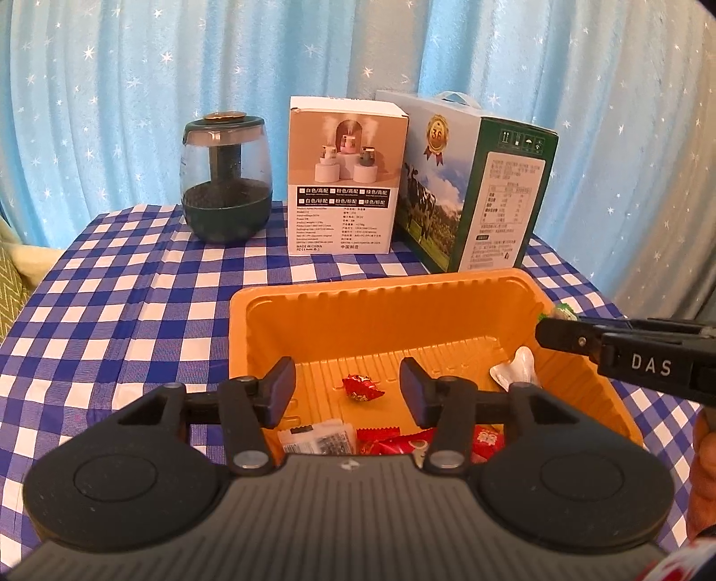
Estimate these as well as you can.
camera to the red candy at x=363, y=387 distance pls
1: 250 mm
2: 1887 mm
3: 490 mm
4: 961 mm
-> 1
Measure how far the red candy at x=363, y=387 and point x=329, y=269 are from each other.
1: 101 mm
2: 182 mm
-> 2
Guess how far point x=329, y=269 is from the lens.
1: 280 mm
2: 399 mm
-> 2
